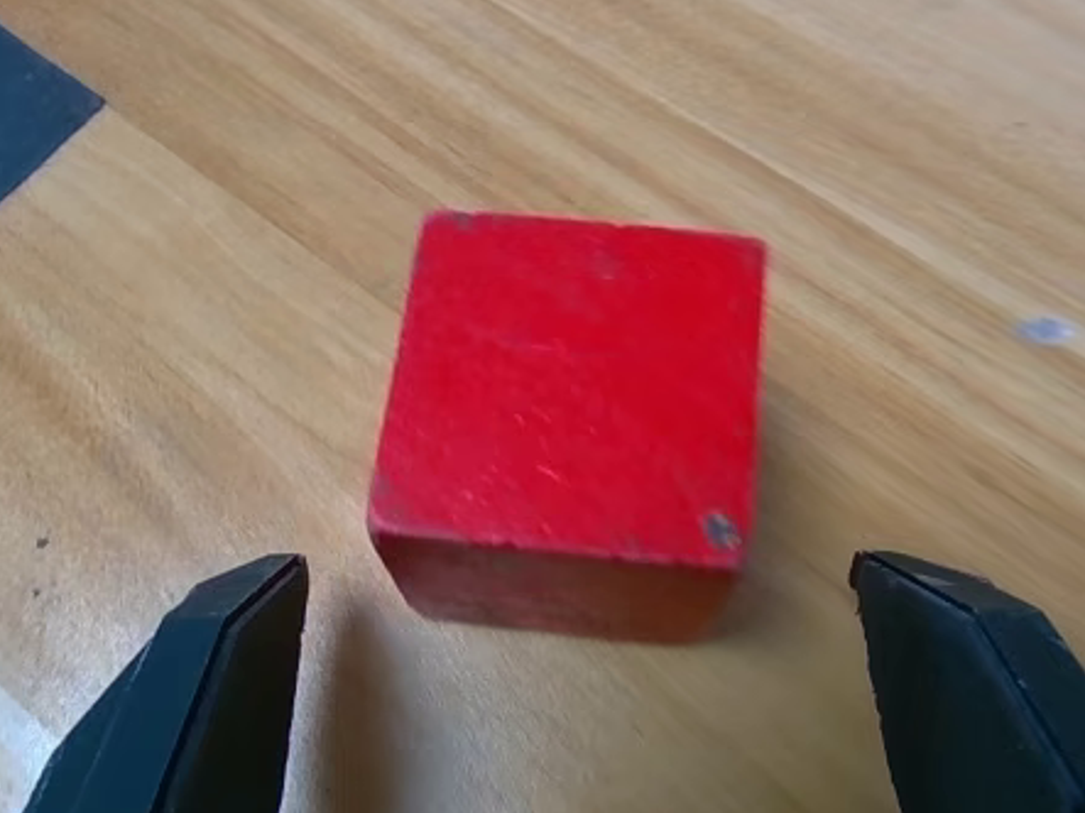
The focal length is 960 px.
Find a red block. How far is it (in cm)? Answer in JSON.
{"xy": [566, 468], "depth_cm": 10.3}
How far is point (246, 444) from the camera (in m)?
0.152
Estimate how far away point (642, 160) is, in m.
0.165
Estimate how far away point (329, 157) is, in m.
0.169
